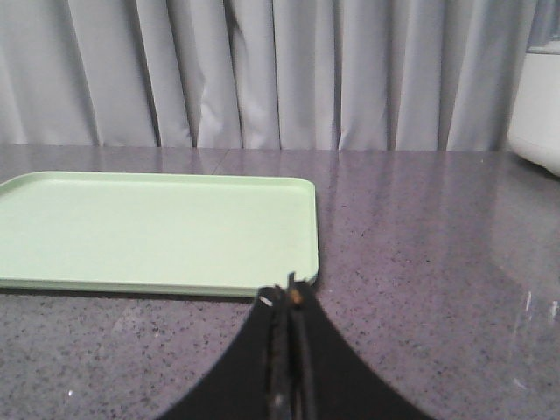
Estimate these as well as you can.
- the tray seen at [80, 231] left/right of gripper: Left
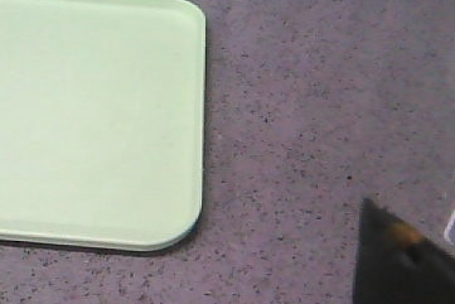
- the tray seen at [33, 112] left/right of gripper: Left
